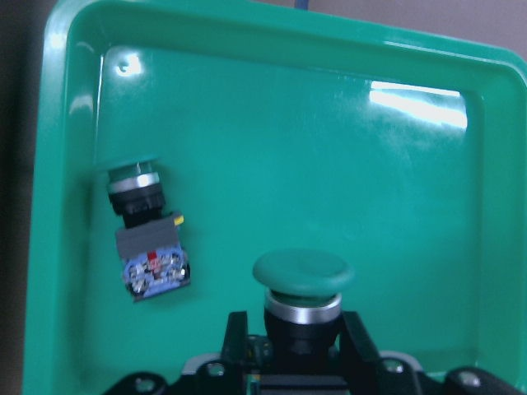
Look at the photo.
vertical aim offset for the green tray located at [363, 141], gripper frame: 9 cm up
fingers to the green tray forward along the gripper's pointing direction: 12 cm
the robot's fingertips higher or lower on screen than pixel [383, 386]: higher
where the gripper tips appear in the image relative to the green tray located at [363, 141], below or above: below
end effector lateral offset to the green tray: 6 cm to the right
